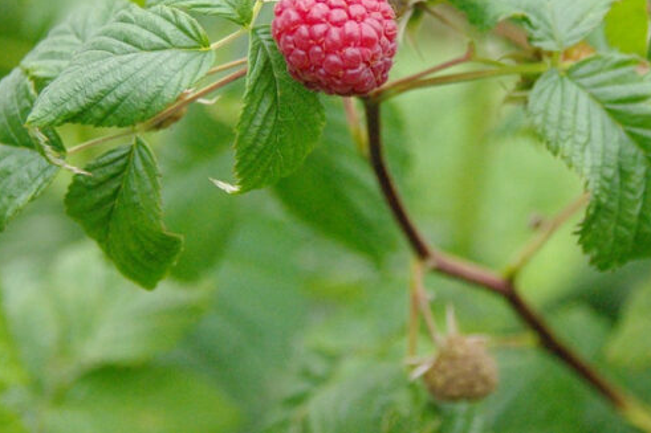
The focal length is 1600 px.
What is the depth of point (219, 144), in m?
0.339
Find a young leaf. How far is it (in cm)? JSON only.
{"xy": [637, 156], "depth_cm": 23.8}
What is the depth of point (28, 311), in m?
0.351
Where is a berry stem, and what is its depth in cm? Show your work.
Pixel: (455, 78)
Opposite edges: (369, 94), (549, 65)
Size in the image = sqrt((549 - 369)**2 + (94 - 65)**2) = 182 px
True size ~ 2.7 cm
Depth = focal length * true size / size in the image = 1600 * 2.7 / 182 = 23.7 cm
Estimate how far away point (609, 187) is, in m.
0.236
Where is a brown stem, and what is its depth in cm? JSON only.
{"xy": [493, 284], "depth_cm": 28.1}
